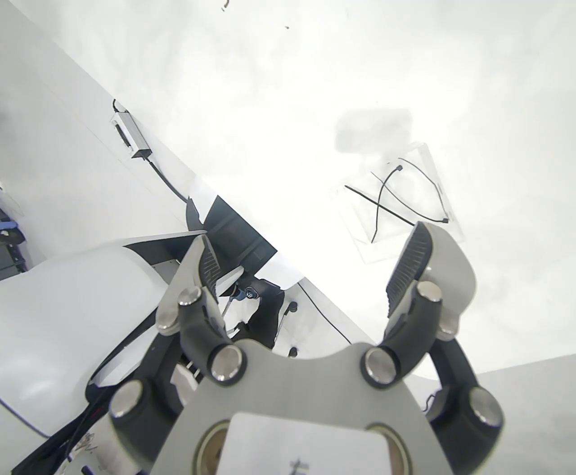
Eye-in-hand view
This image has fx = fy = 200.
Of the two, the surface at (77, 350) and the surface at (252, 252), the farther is the surface at (252, 252).
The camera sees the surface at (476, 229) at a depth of 199 millimetres.
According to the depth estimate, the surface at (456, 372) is 70 millimetres from the camera.
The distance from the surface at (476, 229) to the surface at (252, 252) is 690 millimetres.
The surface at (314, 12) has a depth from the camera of 184 millimetres.
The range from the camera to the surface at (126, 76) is 299 millimetres.
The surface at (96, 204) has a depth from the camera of 1884 millimetres.
